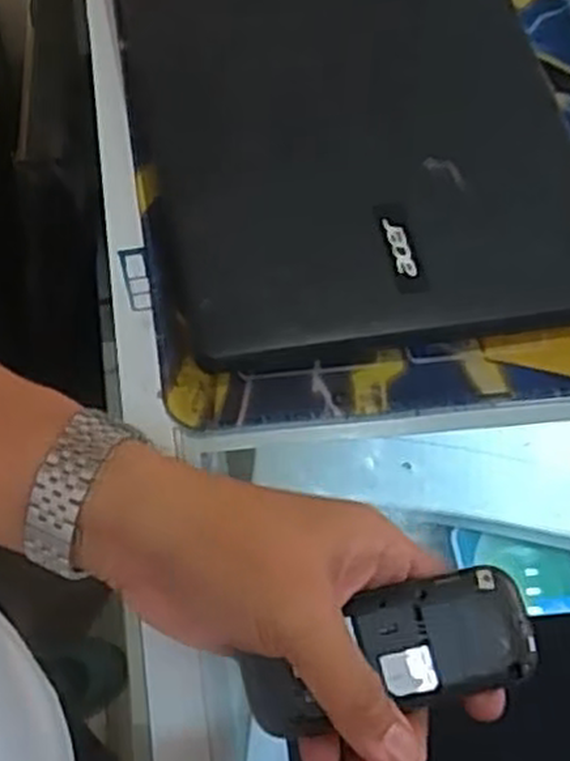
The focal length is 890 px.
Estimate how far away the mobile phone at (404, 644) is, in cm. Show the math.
Opposite edges: (244, 689), (529, 617)
Physical size parallel to the image plane ≈ 11.0 cm
Apparent size = √((529 - 244)² + (689 - 617)²) = 294 px
Depth = focal length · physical size / apparent size = 890 · 11.0 / 294 = 33.3 cm
